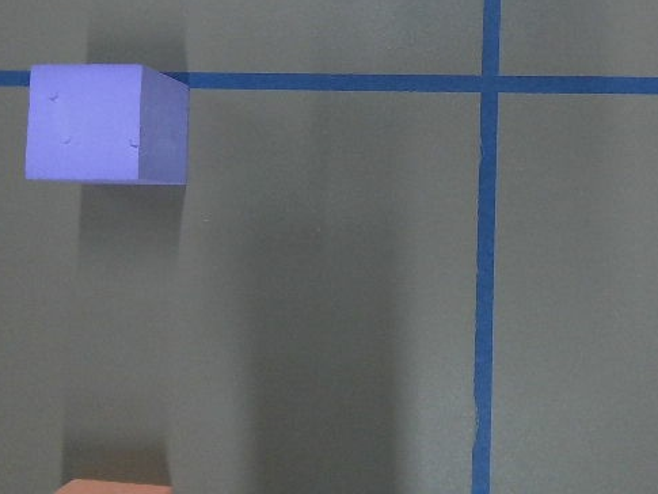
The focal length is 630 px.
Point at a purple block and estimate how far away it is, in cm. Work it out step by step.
Pixel: (103, 124)
Edges: (106, 184), (108, 64)
Size in pixels = √((108 − 106)² + (184 − 64)²) = 120 px
Physical size ≈ 6.2 cm
Distance = focal length × physical size / size in pixels = 630 × 6.2 / 120 = 32.5 cm
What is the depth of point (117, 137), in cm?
32.1
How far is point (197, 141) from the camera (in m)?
0.380
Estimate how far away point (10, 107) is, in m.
0.391
